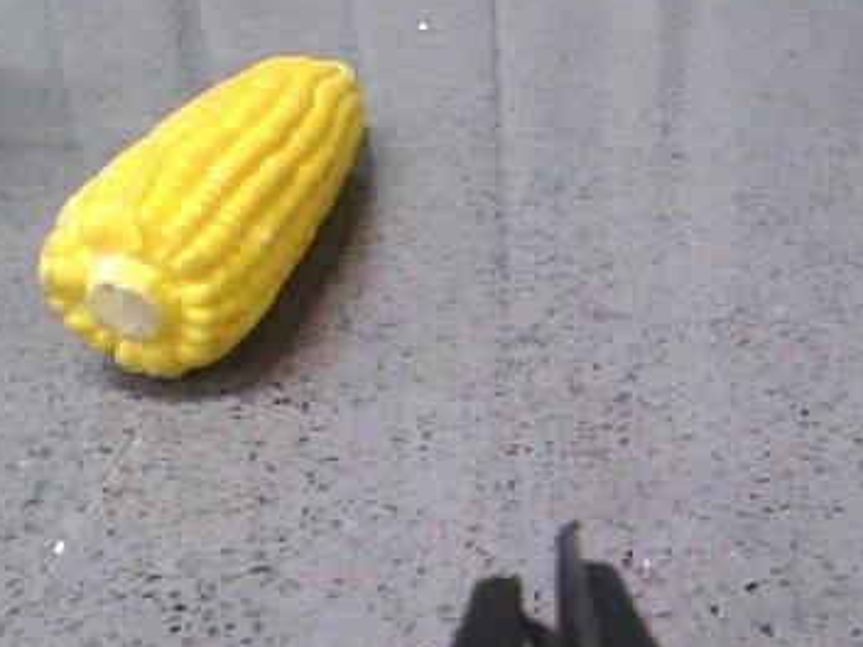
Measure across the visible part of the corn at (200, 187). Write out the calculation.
Real size ≈ 4.9 cm
Edge pixels: (147, 135), (288, 275)
Apparent size = √((288 - 147)² + (275 - 135)²) = 199 px
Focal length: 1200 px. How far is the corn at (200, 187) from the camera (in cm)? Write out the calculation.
Depth = focal length · real size / apparent size = 1200 · 4.9 / 199 = 29.5 cm
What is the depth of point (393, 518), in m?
0.247
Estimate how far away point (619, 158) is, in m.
0.417
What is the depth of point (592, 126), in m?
0.445
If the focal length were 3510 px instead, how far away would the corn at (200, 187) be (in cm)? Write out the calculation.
Depth = focal length · real size / apparent size = 3510 · 4.9 / 199 = 86.4 cm
